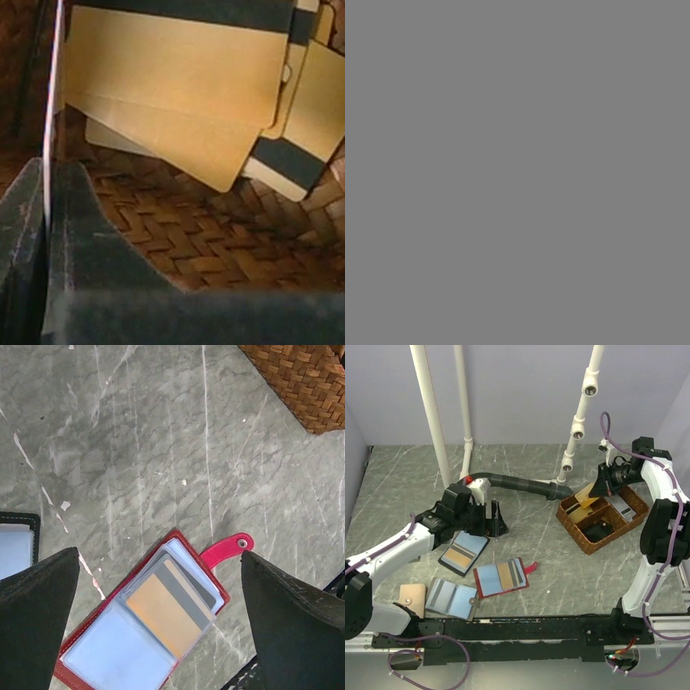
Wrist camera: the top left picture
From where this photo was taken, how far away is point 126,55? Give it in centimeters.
26.6 centimeters

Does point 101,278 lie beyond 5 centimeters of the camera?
yes

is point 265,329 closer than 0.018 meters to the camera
no

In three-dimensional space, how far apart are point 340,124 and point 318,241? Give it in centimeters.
4.4 centimeters

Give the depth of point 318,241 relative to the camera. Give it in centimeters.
26.4 centimeters

